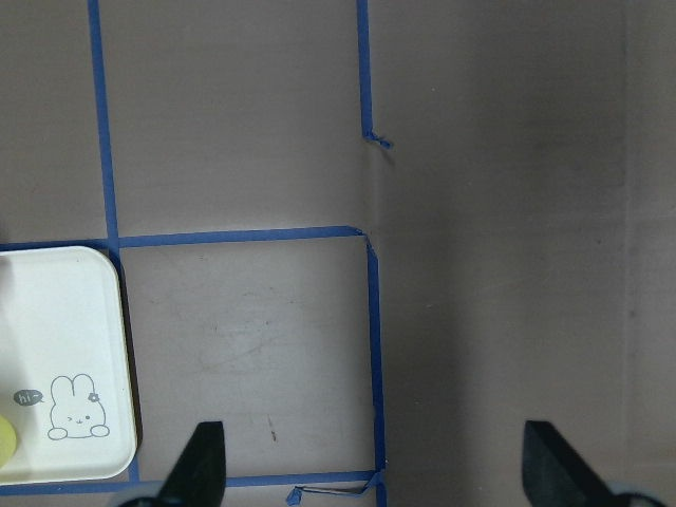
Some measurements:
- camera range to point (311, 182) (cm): 45.1
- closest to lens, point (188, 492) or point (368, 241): point (188, 492)
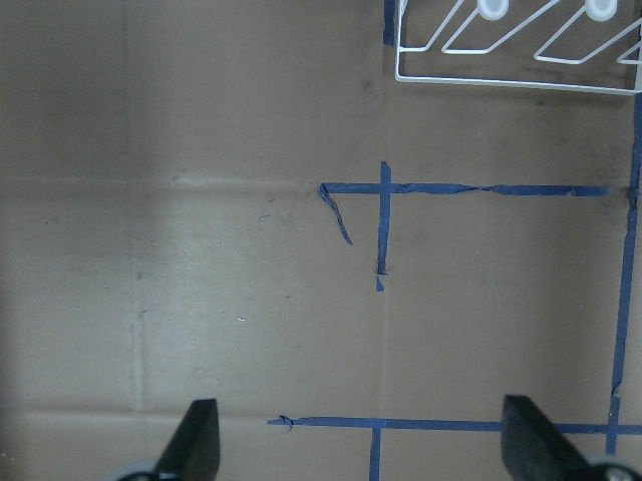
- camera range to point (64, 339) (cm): 48.3
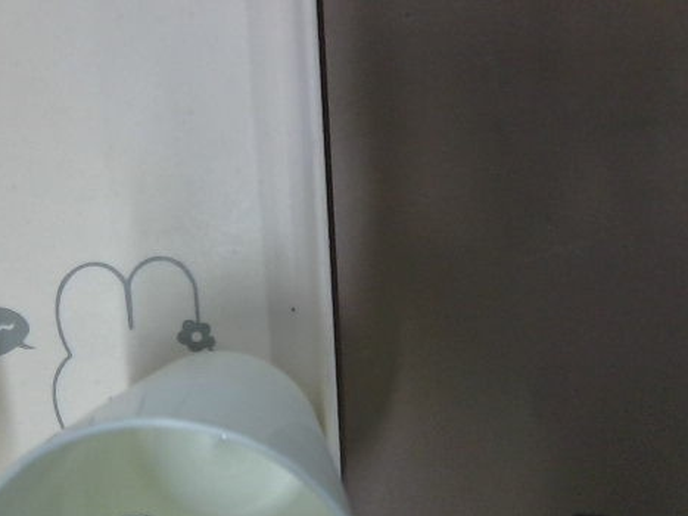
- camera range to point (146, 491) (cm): 20.3
